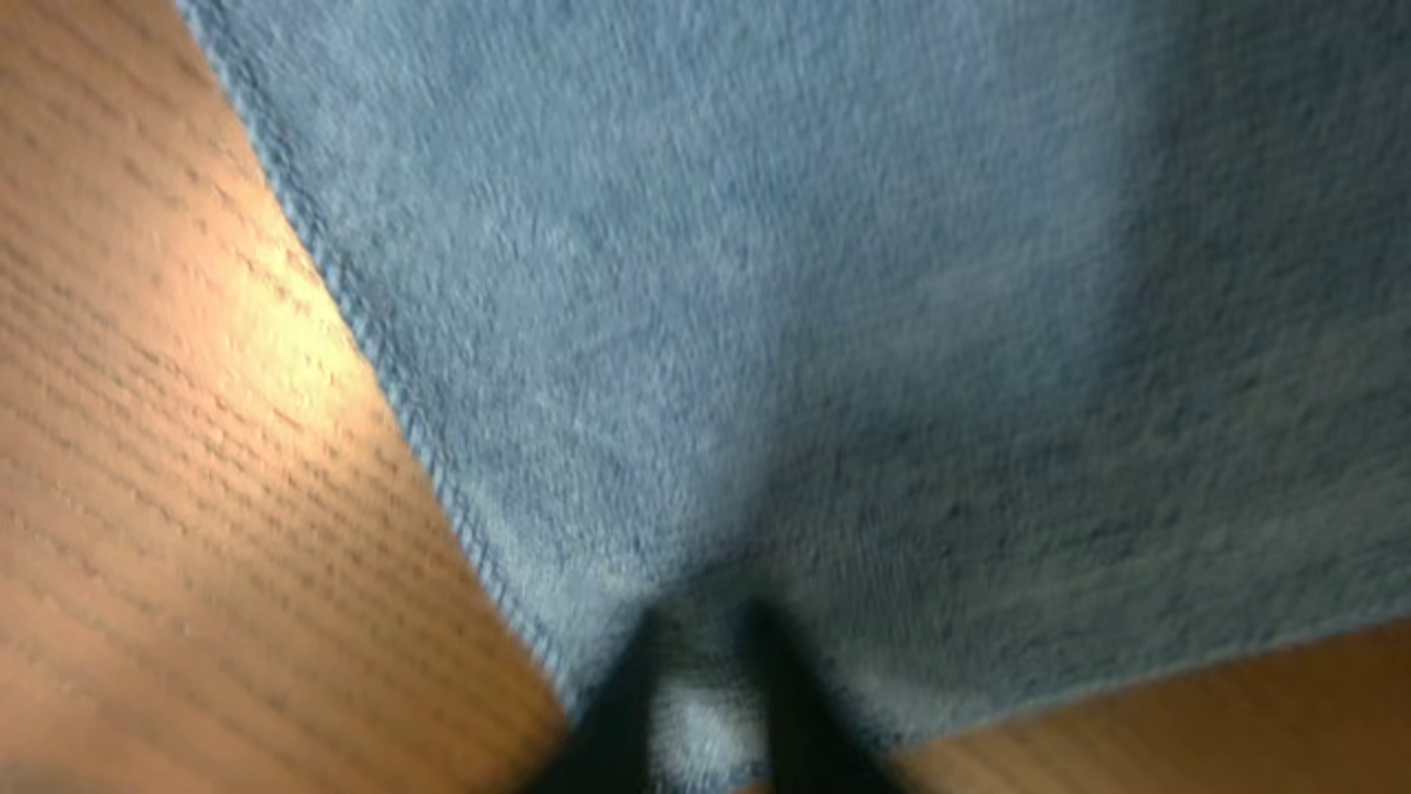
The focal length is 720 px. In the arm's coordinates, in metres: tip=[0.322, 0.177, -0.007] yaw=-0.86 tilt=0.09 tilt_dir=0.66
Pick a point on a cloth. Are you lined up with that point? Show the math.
Cloth: at (874, 305)
Going straight down, the gripper lands at: (697, 634)
Error right in the picture ~ 0.019 m
Error up in the picture ~ 0.047 m
Picture right, in the arm's axes = (cos(yaw), sin(yaw)) = (cos(-0.86), sin(-0.86)) = (0.652, -0.758)
Picture up, in the arm's axes = (-sin(yaw), cos(yaw)) = (0.758, 0.652)
Move = error right * picture right + error up * picture up = 0.019 * (0.652, -0.758) + 0.047 * (0.758, 0.652) = (0.048, 0.016) m
New position = tip + move = (0.322, 0.177) + (0.048, 0.016) = (0.370, 0.193) m
Length of the move = sqrt(0.048**2 + 0.016**2) = 0.051 m
Lined up (within 0.02 m)? 0.051 >= 0.02, so no
